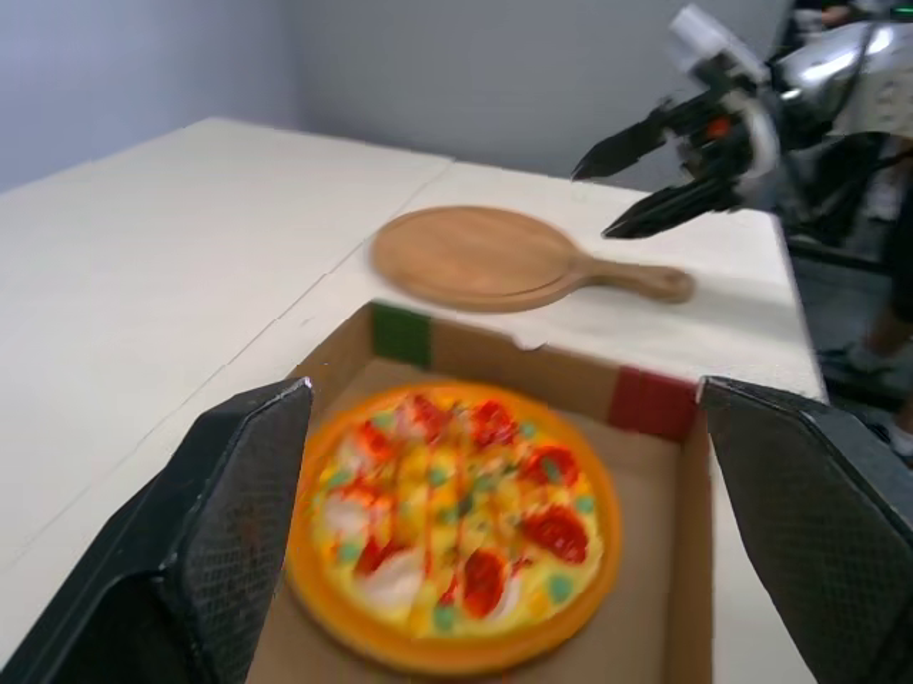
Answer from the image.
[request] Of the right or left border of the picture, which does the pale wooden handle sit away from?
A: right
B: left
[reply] B
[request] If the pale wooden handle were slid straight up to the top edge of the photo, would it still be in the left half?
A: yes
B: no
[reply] B
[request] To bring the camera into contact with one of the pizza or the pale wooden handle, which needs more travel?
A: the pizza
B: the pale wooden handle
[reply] B
